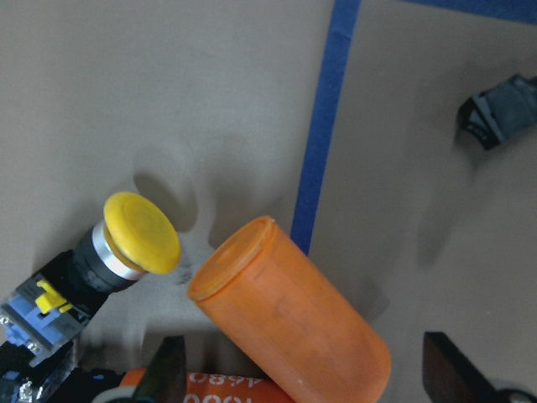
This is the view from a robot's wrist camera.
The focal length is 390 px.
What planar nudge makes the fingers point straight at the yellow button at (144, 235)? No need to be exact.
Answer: 6 centimeters to the left / 5 centimeters up.
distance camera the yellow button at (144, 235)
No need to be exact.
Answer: 15 centimeters.
